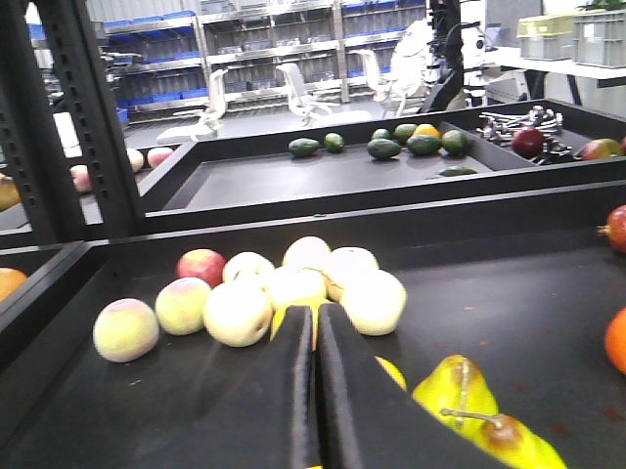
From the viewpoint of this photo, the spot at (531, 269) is 71.6cm away.
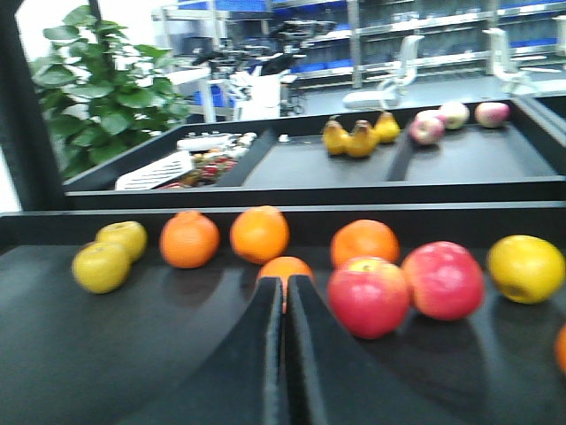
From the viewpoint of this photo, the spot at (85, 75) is 245.0cm away.
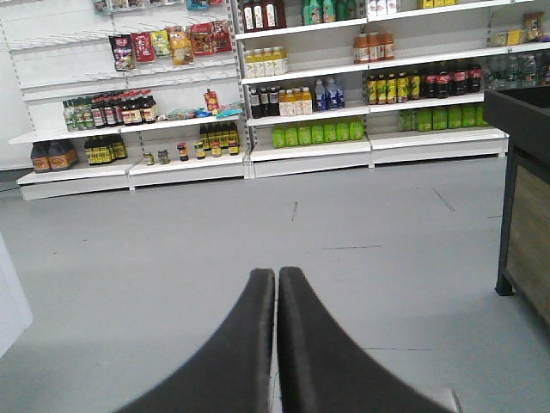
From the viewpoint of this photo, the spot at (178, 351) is 152.6cm away.
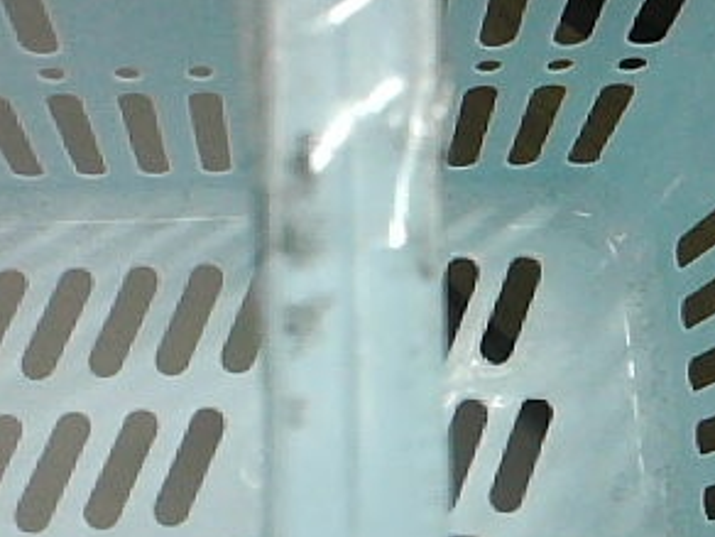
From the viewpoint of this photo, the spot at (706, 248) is 31.9cm away.
